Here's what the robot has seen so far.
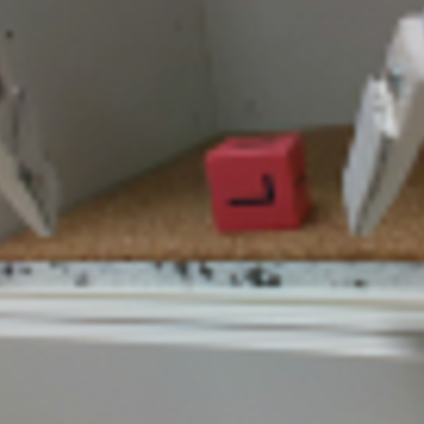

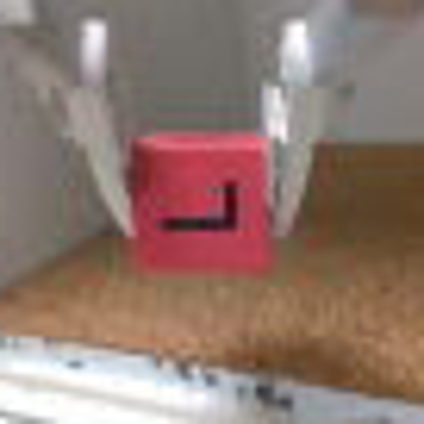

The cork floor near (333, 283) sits 11 inches from the camera.
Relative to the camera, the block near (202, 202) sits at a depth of 7 inches.
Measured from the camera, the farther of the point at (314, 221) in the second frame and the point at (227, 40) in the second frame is the point at (227, 40) in the second frame.
